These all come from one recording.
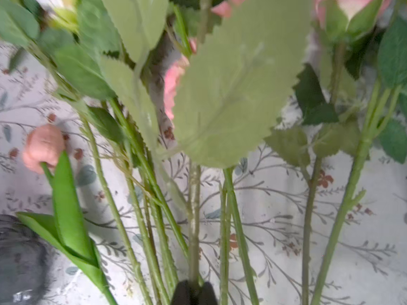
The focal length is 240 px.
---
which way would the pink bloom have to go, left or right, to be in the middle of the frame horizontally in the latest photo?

right

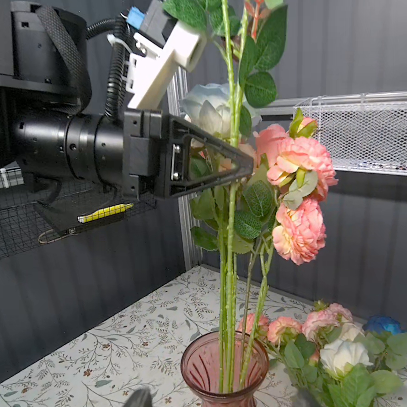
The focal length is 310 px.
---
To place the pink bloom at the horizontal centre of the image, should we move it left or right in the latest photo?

left

